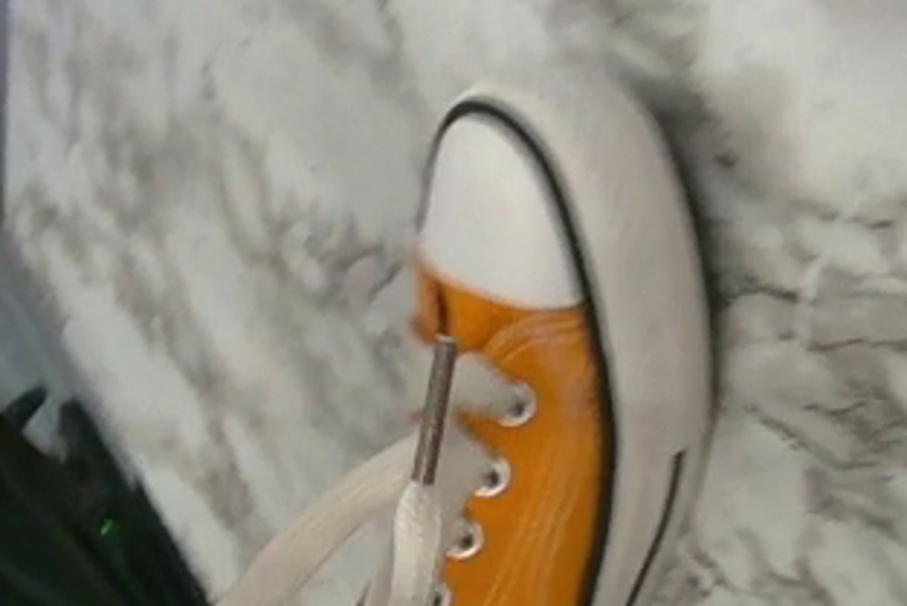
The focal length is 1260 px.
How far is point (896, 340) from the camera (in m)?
0.239
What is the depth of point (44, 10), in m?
0.616
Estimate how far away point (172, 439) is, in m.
0.573
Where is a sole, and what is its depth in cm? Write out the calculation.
Pixel: (586, 129)
Edge pixels: (552, 76), (648, 577)
Size in pixels = sqrt((648 - 552)^2 + (577 - 76)^2) = 510 px
Real size: about 11.4 cm
Depth = focal length * real size / size in pixels = 1260 * 11.4 / 510 = 28.2 cm
